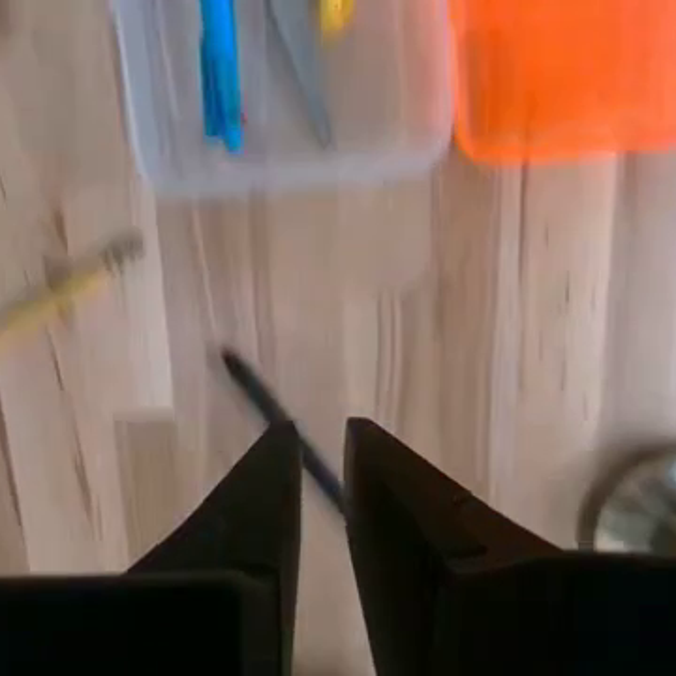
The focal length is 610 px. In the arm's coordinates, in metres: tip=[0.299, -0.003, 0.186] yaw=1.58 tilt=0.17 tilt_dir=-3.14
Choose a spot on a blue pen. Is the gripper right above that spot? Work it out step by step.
Blue pen: pixel (220, 53)
Going straight down, the gripper lands at: (281, 303)
Offset right in the picture ≈ -0.028 m
Offset up in the picture ≈ 0.111 m
Picture right, in the arm's axes = (cos(yaw), sin(yaw)) = (cos(1.58), sin(1.58)) = (-0.009, 1.000)
Picture up, in the arm's axes = (-sin(yaw), cos(yaw)) = (-1.000, -0.009)
Move = offset right · picture right + offset up · picture up = -0.028 · (-0.009, 1.000) + 0.111 · (-1.000, -0.009) = (-0.111, -0.029) m
New position = tip + move = (0.299, -0.003) + (-0.111, -0.029) = (0.188, -0.032) m
Distance to move = √((-0.111)² + (-0.029)²) = 0.115 m
Lined up (within 0.02 m)? 0.115 ≥ 0.02, so no
